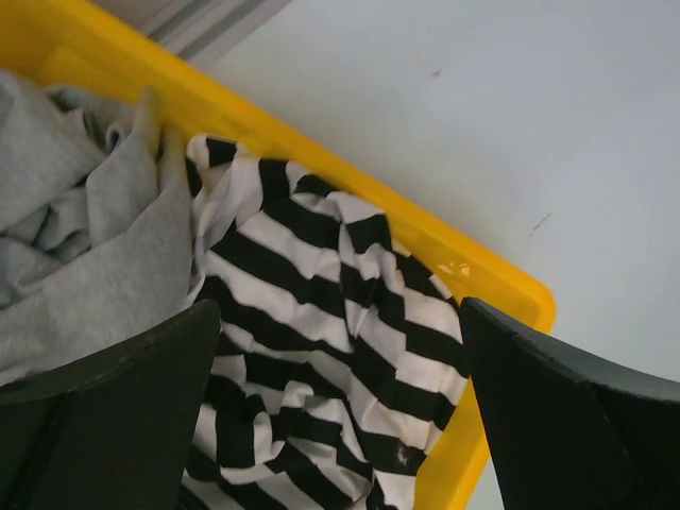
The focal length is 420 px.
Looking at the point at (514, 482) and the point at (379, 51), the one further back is the point at (379, 51).
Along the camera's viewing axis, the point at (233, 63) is 0.28 metres out.
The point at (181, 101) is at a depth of 0.24 metres.
